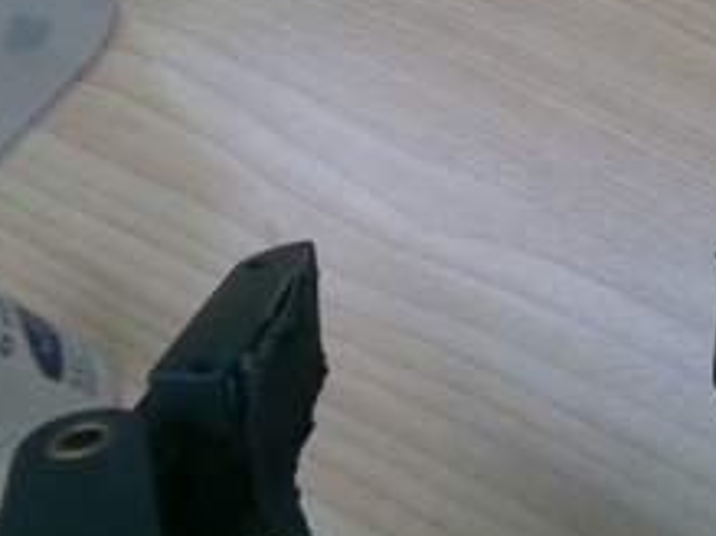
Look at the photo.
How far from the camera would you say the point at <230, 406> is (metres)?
0.069 metres
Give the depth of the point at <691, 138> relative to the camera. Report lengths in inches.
6.7 inches
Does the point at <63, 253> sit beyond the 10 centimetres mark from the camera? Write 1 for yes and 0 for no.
1
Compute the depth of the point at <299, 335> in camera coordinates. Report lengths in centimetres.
8.9 centimetres
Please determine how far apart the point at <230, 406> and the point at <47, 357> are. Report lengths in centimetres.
8.9 centimetres
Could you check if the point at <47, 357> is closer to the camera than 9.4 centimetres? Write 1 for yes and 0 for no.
0
